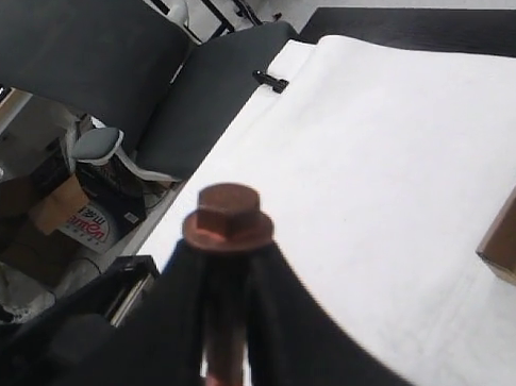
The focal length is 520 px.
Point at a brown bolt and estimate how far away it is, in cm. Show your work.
Location: (227, 223)
Edges: (187, 217), (268, 217)
Apparent size = 268 - 187 = 81 px
True size ~ 1.8 cm
Distance = focal length * true size / apparent size = 520 * 1.8 / 81 = 11.6 cm
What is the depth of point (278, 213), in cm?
59.0
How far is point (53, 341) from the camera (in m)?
0.172
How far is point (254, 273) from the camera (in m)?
0.100
